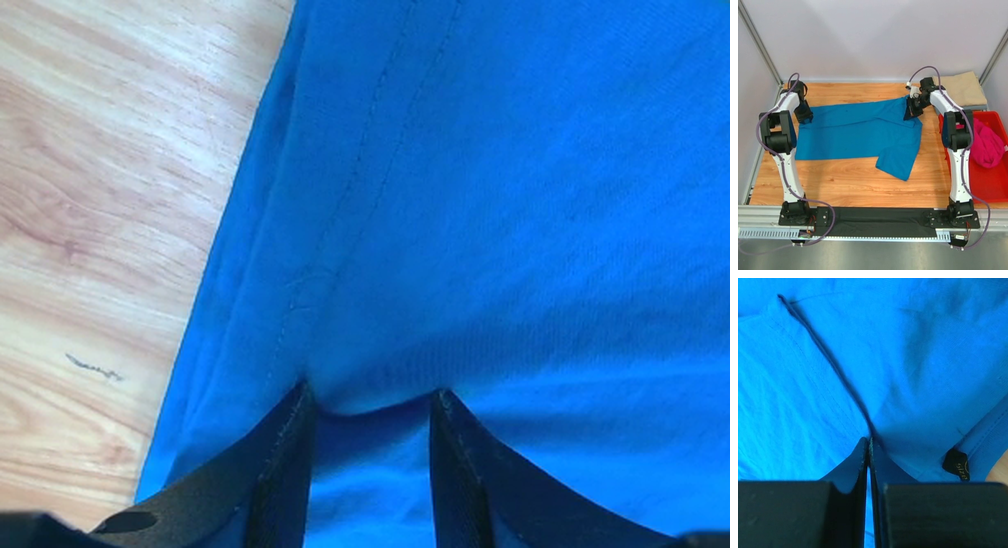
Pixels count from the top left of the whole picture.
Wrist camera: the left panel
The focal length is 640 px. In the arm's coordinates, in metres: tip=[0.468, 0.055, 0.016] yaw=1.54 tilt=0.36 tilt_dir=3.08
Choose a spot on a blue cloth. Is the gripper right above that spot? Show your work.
Blue cloth: at (594, 208)
Spot straight below the gripper: (370, 399)
Offset right in the image ≈ 0.046 m
Offset up in the image ≈ 0.047 m
Image right, in the arm's axes = (cos(yaw), sin(yaw)) = (cos(1.54), sin(1.54)) = (0.031, 1.000)
Image up, in the arm's axes = (-sin(yaw), cos(yaw)) = (-1.000, 0.031)
Move = offset right × image right + offset up × image up = 0.046 × (0.031, 1.000) + 0.047 × (-1.000, 0.031) = (-0.046, 0.047) m
Target = tip + move = (0.468, 0.055) + (-0.046, 0.047) = (0.422, 0.102) m
Distance to move = √((-0.046)² + 0.047²) = 0.066 m
Lined up (within 0.02 m)? 0.066 ≥ 0.02, so no
